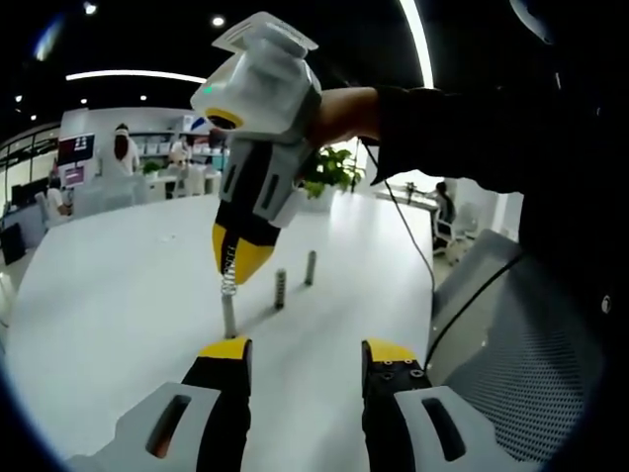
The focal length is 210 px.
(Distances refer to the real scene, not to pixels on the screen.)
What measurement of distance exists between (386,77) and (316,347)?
399.4 centimetres

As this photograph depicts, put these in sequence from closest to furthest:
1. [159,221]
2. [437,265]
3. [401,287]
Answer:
[401,287]
[159,221]
[437,265]

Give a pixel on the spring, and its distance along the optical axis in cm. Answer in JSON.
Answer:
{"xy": [227, 271], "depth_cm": 18.3}

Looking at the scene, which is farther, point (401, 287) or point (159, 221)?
point (159, 221)

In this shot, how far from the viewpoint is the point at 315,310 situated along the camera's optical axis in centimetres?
28.3

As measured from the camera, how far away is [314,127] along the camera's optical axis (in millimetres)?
147

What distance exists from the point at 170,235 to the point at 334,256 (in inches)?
17.25

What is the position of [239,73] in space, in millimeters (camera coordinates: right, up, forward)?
(-43, 95, 89)

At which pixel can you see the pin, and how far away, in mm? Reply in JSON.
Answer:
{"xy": [229, 316], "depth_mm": 195}

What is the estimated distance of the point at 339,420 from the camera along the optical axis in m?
0.127

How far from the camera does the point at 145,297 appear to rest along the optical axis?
229 millimetres

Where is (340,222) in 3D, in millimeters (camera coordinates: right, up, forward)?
(102, 54, 816)

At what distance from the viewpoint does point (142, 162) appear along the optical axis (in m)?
2.946

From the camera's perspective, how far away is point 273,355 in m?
0.194

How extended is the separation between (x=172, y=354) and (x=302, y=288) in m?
0.223

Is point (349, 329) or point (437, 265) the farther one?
point (437, 265)

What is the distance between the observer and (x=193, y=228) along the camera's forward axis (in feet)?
1.790

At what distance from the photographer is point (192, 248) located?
0.414m

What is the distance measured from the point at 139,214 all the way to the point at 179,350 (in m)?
0.764
